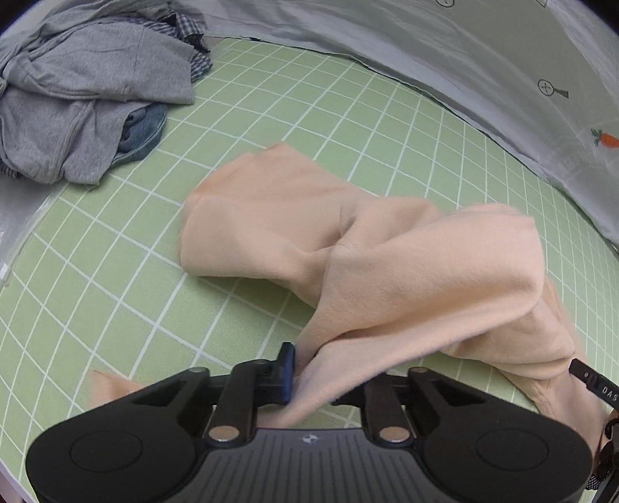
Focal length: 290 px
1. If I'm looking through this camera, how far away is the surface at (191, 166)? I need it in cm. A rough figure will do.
24 cm
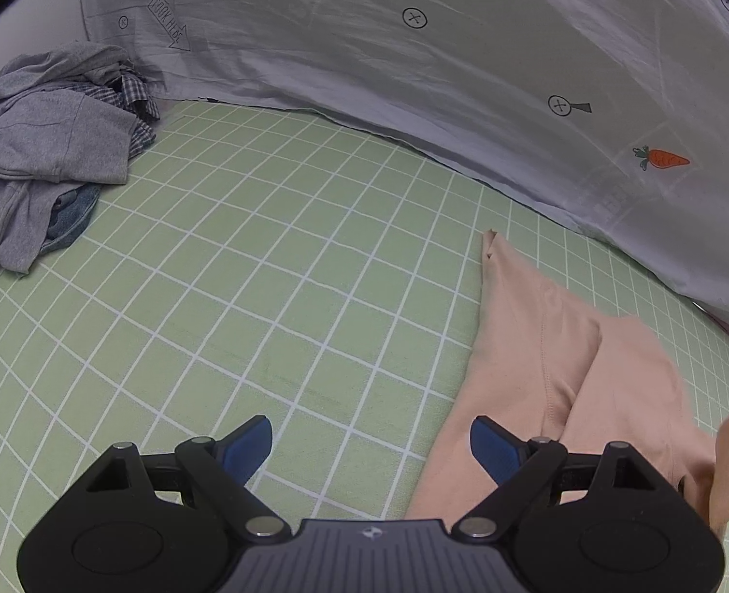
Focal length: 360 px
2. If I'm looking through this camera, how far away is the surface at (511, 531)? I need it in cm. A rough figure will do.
6 cm
